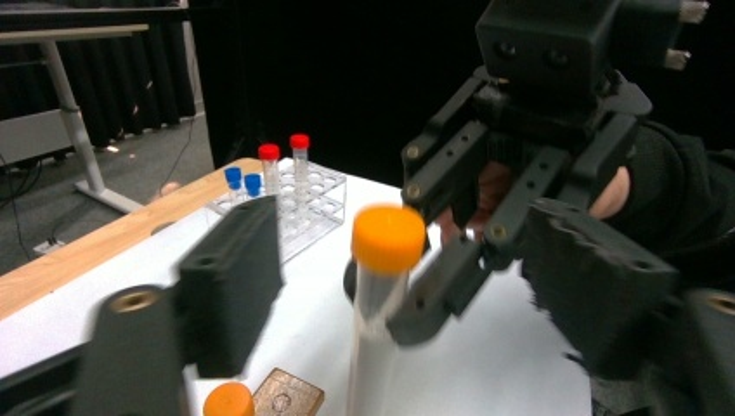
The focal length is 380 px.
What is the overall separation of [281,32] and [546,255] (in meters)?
1.29

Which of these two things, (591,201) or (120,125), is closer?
(591,201)

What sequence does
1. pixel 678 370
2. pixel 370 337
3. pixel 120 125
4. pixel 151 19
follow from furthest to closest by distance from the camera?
pixel 120 125 > pixel 151 19 > pixel 370 337 > pixel 678 370

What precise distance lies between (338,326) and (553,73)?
295mm

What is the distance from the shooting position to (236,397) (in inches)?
6.59

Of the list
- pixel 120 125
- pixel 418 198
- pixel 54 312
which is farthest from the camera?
pixel 120 125

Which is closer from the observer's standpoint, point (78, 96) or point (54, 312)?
point (54, 312)

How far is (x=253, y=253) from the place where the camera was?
0.267ft

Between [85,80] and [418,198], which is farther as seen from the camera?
[85,80]

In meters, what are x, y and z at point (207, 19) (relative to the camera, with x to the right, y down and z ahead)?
(-0.555, -0.654, 1.295)

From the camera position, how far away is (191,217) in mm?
509

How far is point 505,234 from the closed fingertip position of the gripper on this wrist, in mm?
40

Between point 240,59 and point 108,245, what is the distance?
1.05 metres

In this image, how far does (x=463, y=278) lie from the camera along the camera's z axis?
4.92 inches

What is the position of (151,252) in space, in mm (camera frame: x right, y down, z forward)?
(-253, 51, 440)

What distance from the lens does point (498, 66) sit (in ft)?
0.52

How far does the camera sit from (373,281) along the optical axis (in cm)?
11.2

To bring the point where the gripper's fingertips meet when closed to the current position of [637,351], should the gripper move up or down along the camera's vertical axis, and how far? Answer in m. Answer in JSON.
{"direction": "down", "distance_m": 0.017}

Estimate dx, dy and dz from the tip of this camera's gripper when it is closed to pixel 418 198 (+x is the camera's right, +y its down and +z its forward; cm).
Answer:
(1.1, -1.2, 3.8)

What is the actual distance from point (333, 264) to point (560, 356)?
0.25 m

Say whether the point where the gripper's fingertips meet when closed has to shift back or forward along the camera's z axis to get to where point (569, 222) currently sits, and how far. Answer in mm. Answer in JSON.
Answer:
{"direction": "back", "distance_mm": 35}

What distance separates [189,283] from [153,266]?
0.41m

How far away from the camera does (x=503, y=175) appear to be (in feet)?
0.63

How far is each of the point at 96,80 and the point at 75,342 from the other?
214.3 cm

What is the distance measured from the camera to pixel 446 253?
0.410 feet

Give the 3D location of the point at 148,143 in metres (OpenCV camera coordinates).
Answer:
(-1.291, -0.388, 2.206)

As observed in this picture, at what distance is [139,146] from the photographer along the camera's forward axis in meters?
2.15
